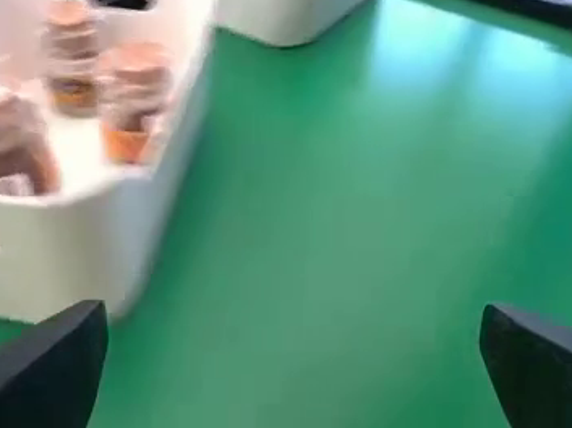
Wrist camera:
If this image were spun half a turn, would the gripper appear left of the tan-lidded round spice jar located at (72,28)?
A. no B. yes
B

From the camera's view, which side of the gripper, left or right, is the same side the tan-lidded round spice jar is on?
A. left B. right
A

